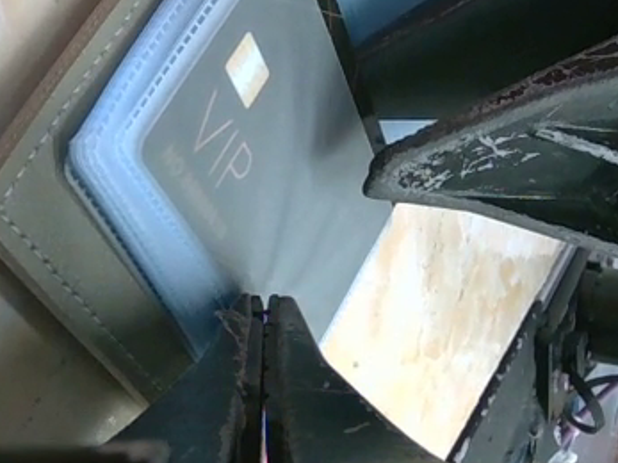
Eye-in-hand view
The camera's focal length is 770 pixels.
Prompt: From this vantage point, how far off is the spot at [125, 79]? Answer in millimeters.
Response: 106

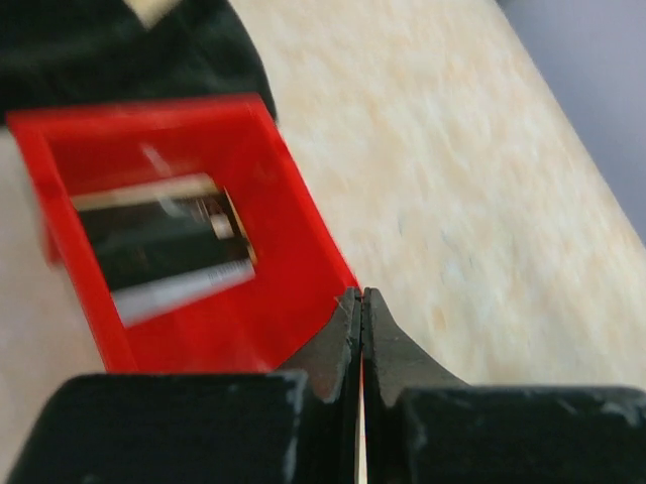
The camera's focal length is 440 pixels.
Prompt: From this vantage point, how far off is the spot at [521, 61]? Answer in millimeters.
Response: 621

